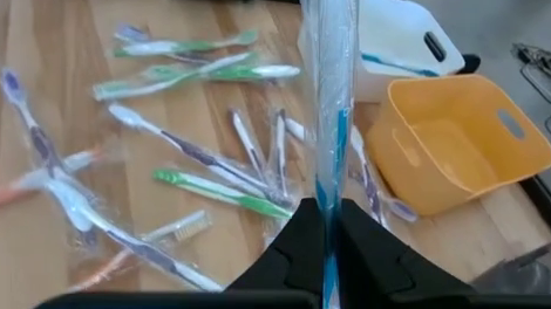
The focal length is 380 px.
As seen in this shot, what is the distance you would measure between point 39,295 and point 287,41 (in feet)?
1.338

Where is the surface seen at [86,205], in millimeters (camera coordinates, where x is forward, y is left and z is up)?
(273, 133, -36)

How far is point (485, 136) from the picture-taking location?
497 millimetres

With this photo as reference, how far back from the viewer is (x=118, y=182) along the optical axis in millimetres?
321

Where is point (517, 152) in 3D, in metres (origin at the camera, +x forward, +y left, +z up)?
(0.462, -0.304, 0.002)

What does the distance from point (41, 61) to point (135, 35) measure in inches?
3.95

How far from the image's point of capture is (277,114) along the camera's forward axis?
43.0 centimetres

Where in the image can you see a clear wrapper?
[322, 77]

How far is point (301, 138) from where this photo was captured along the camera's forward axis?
1.376ft

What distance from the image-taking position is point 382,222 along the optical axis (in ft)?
1.248

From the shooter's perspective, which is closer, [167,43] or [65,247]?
[65,247]

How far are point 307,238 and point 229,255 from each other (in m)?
0.246

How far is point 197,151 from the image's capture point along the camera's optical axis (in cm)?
35.1

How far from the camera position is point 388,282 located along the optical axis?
0.061 metres

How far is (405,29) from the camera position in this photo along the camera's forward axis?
0.556 m

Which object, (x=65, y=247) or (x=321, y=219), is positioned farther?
(x=65, y=247)

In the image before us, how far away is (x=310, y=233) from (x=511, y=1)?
466.3 centimetres

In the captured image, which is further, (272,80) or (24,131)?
(272,80)
